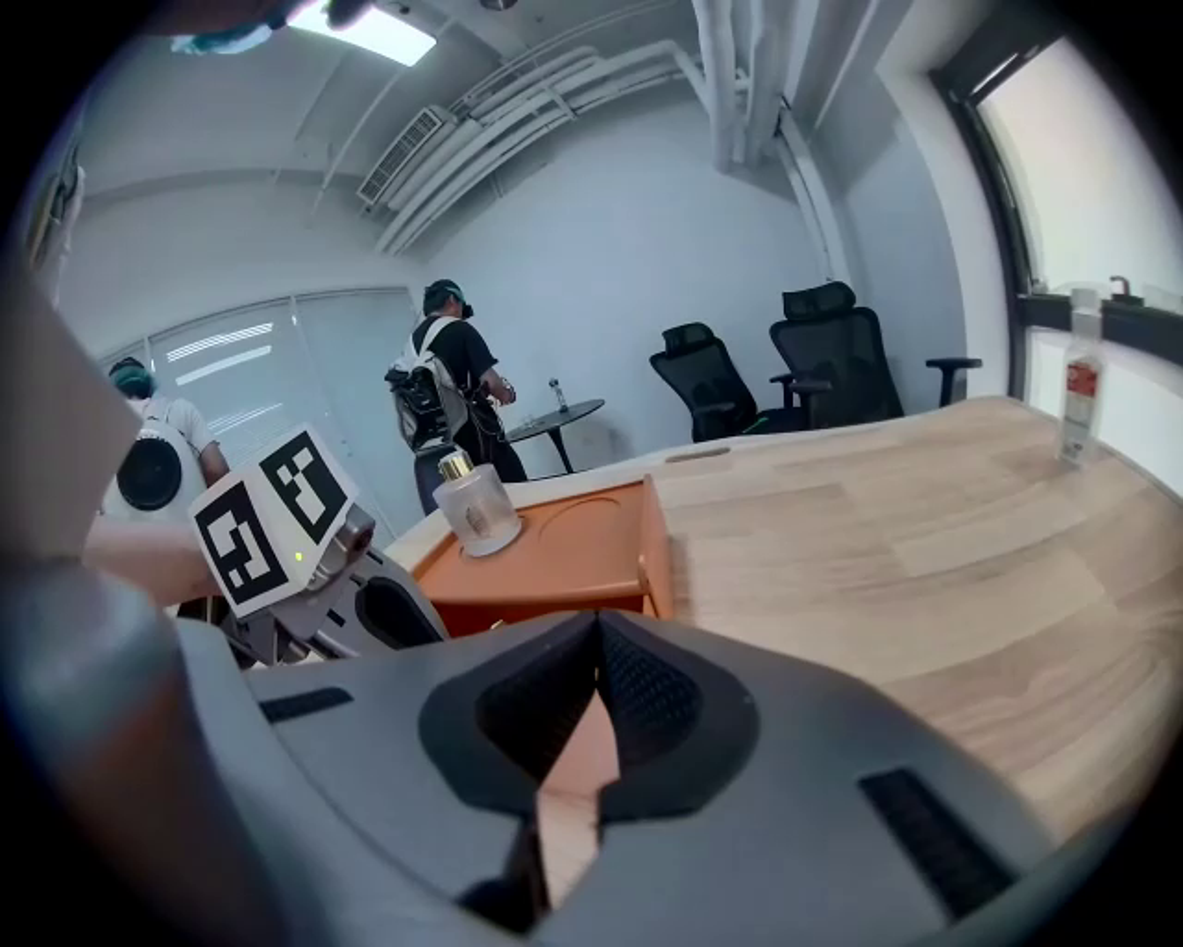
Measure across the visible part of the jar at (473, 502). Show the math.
True size ≈ 6.5 cm
Opposite edges: (446, 518), (504, 486)
Apparent size = sqrt((504 - 446)^2 + (518 - 486)^2) = 66 px
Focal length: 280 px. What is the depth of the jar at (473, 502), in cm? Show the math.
Distance from the camera = focal length * true size / apparent size = 280 * 6.5 / 66 = 27.6 cm
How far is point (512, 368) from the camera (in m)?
2.25
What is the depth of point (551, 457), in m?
2.52
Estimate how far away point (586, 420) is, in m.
2.26
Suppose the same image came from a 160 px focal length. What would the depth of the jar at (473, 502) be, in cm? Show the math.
Distance from the camera = focal length * true size / apparent size = 160 * 6.5 / 66 = 15.8 cm
